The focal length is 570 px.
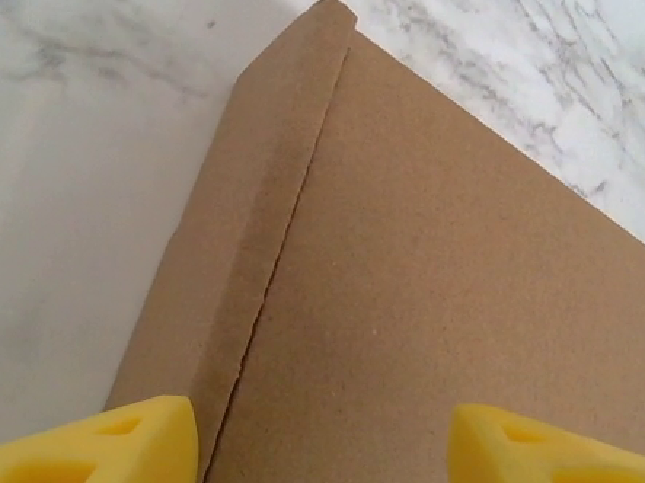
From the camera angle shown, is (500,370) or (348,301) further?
(500,370)

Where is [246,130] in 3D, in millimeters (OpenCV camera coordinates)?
(-17, -26, 132)

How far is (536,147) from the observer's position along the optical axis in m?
0.234

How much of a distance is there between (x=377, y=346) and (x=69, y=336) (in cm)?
7.2

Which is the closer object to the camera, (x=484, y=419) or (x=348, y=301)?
(x=484, y=419)

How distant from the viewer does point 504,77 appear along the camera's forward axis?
0.750 ft

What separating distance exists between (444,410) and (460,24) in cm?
15.4

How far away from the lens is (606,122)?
0.264 meters

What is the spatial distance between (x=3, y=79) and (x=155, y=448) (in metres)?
0.101

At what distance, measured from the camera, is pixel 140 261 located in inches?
5.63

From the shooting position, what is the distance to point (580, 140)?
0.251 m

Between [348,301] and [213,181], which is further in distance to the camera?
[213,181]

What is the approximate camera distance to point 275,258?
10.7 centimetres

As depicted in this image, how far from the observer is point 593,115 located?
25.9cm

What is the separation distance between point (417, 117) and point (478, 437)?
78mm

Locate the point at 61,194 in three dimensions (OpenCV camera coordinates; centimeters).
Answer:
(-6.2, -1.1, 13.5)

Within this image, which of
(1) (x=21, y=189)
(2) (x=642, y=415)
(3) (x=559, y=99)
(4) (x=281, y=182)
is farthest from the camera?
(3) (x=559, y=99)

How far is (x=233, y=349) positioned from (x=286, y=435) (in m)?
0.020

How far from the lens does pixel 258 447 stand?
0.101 meters

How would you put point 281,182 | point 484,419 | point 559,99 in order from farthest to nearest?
point 559,99, point 281,182, point 484,419

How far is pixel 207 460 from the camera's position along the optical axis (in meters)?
0.095

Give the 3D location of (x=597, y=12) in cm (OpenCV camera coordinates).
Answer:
(13.1, -10.9, 27.2)

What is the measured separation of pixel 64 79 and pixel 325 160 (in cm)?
7.1
